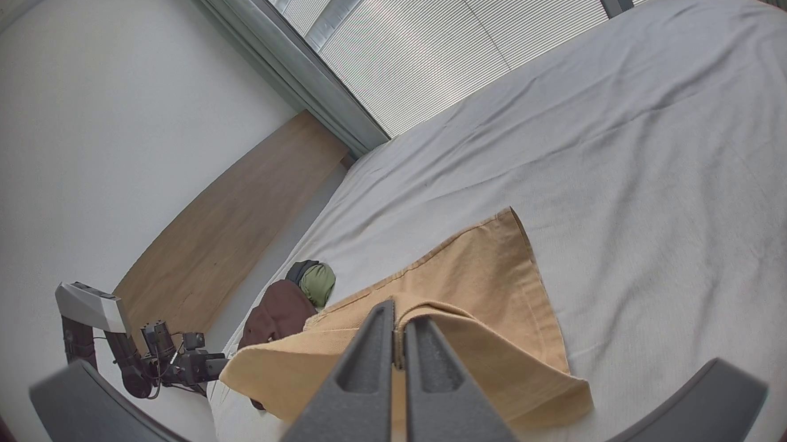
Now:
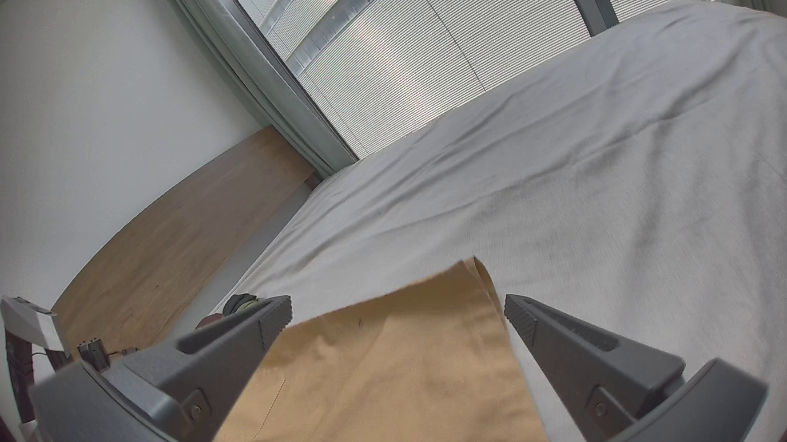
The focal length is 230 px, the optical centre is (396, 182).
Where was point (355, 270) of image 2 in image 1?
[413, 230]
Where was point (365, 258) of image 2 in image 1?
[420, 220]
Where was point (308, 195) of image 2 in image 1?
[346, 173]
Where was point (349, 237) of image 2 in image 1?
[401, 205]
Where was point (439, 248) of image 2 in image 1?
[481, 207]
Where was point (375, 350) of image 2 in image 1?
[445, 275]
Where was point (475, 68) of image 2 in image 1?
[499, 49]
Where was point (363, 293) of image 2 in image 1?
[423, 245]
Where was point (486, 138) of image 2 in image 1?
[513, 119]
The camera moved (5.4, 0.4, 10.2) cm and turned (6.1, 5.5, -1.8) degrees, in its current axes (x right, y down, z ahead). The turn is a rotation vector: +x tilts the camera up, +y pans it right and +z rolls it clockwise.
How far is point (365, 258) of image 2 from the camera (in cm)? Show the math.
Same point in image 1: (420, 220)
Lens distortion: small
Without the rotation = (420, 220) rotated by (-6.1, -5.5, 1.8) degrees = (397, 246)
Shift in x = 397 - 365 = 32 px
Pixels from centre = 397 - 396 = 1 px
Depth = (focal length * move right - pixels from centre * move ahead) / shift = (230 * 5.4 - 1 * 10.2) / 32 = (1242 - 10.2) / 32 = 1231.8 / 32 = 38.5 cm
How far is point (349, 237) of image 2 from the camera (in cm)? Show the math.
Same point in image 1: (401, 205)
Lens distortion: small
Without the rotation = (401, 205) rotated by (-6.1, -5.5, 1.8) degrees = (378, 230)
Shift in x = 378 - 349 = 29 px
Pixels from centre = 378 - 396 = -18 px
Depth = (focal length * move right - pixels from centre * move ahead) / shift = (230 * 5.4 - (-18) * 10.2) / 29 = (1242 - (-183.6)) / 29 = 1425.6 / 29 = 49.2 cm
